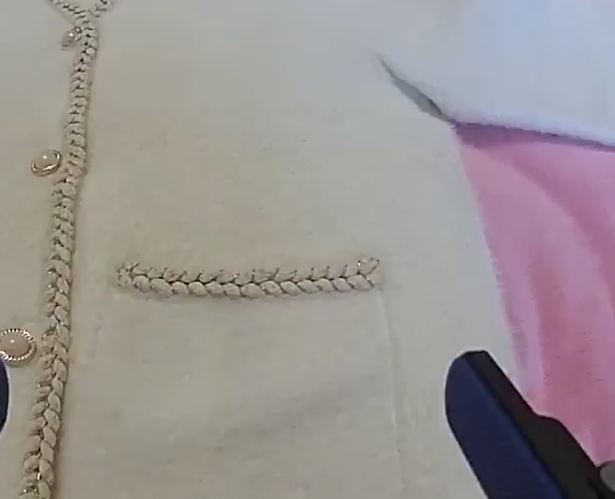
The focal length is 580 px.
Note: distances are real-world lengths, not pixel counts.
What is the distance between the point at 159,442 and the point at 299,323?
9.1 cm

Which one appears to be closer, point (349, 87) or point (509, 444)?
point (509, 444)

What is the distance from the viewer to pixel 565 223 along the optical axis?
0.335m

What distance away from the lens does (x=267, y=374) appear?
277mm

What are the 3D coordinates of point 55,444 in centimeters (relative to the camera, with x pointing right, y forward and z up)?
(-12.0, 25.3, -9.9)

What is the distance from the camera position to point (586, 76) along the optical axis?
0.391 m

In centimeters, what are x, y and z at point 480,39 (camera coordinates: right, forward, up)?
(13.0, 39.0, 14.9)

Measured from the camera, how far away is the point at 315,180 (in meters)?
0.340

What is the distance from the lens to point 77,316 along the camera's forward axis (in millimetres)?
289

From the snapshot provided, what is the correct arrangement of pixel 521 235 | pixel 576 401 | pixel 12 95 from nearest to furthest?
1. pixel 576 401
2. pixel 521 235
3. pixel 12 95

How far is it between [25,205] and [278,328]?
175mm

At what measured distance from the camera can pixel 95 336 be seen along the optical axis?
284mm

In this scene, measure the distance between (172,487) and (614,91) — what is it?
1.306ft

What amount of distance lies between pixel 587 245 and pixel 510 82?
0.128 m

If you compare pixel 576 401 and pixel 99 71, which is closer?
pixel 576 401

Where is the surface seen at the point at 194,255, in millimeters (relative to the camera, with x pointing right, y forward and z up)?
(-62, 311, -3)

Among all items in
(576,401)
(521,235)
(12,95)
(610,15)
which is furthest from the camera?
(610,15)

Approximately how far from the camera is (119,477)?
24.8 cm

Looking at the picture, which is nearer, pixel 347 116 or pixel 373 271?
pixel 373 271

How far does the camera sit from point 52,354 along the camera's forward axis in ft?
0.896

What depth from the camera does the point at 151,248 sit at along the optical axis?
0.312 m

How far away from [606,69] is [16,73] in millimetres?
463

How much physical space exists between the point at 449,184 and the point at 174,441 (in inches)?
8.46
